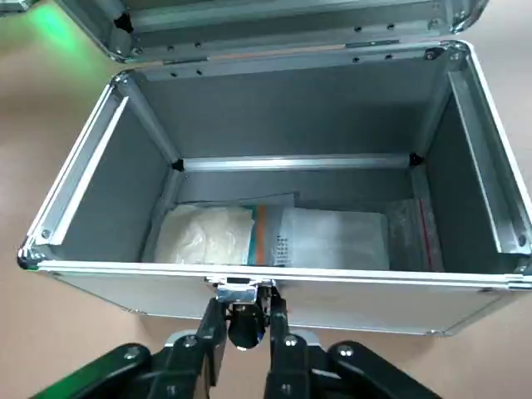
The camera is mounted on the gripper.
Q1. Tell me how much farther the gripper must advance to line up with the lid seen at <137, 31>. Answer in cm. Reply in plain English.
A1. The along-axis distance from the fingertips to the lid seen at <137, 31> works out to 10.4 cm.

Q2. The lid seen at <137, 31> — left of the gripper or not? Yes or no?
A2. Yes

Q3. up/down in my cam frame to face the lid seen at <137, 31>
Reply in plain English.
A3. As shown by the wrist cam, the gripper reaches the lid seen at <137, 31> in aim by moving up.

